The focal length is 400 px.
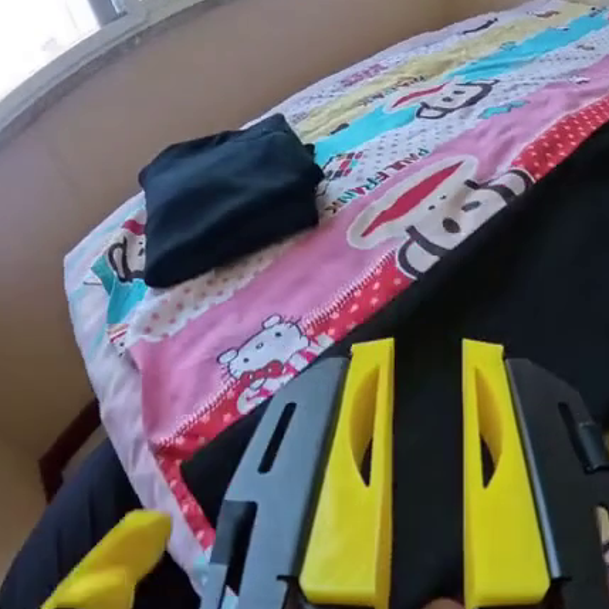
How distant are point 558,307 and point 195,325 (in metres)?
0.348

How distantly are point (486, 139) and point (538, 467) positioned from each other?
20.53 inches

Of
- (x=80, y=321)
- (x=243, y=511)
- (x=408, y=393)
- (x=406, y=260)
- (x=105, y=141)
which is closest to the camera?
(x=243, y=511)

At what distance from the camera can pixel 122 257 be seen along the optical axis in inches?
21.20

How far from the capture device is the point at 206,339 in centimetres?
40.4

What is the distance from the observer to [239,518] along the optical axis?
0.073 metres

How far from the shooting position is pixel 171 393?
374 mm

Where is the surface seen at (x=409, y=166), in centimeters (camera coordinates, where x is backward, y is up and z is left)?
(-48.5, 17.8, -12.5)

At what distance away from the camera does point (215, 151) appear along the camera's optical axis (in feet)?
1.927

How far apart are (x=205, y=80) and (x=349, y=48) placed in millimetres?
475

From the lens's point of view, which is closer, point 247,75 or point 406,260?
point 406,260

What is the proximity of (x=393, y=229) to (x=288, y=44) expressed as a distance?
0.995 metres

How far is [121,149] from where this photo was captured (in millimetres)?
1020

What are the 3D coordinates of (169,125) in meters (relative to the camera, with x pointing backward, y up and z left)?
(-1.058, 0.490, 0.391)

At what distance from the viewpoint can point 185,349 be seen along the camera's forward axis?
40.6 centimetres

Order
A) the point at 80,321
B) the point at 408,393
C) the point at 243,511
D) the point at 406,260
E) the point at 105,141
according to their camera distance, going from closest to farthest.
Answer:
the point at 243,511
the point at 408,393
the point at 406,260
the point at 80,321
the point at 105,141

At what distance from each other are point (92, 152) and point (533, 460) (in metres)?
1.189

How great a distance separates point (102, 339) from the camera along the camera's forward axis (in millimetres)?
484

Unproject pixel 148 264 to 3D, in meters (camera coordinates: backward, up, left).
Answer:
(-0.468, 0.049, 0.186)

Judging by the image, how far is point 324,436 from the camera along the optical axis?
8.6cm

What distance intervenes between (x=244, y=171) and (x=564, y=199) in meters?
0.367

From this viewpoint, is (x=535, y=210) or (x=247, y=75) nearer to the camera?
(x=535, y=210)

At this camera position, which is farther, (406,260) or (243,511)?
(406,260)
